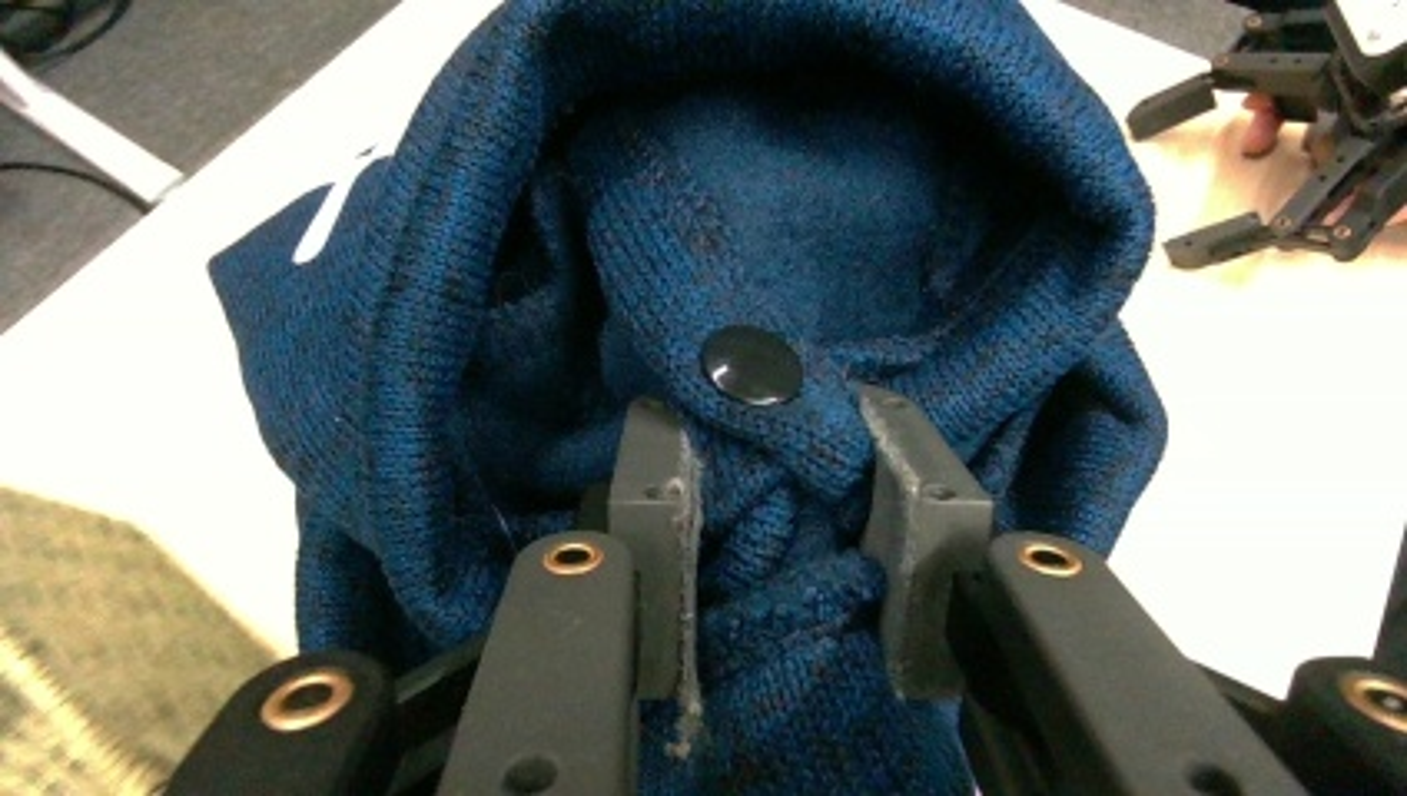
Hey, how wide's the black snap?
Answer: 13 millimeters
distance camera the black snap
Answer: 91 millimeters
